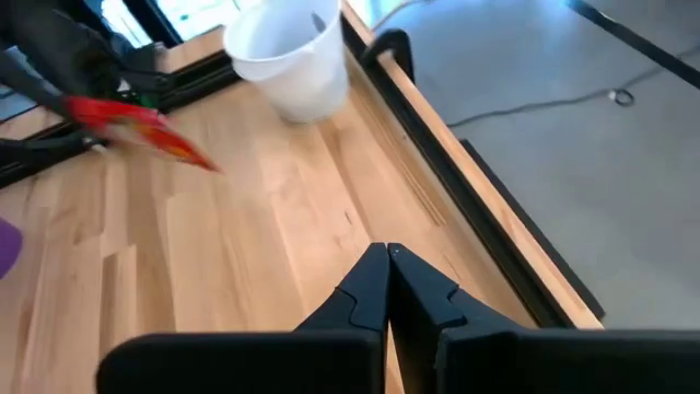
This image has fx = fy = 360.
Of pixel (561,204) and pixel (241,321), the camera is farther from pixel (561,204).
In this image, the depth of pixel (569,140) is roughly 1.37 meters.
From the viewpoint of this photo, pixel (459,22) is 1.88 meters away.
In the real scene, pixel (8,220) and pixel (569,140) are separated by 1.61 meters, point to point.
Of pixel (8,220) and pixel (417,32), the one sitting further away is pixel (417,32).
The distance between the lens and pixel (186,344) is 0.03 meters.
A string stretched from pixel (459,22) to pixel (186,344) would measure 2.15 meters.
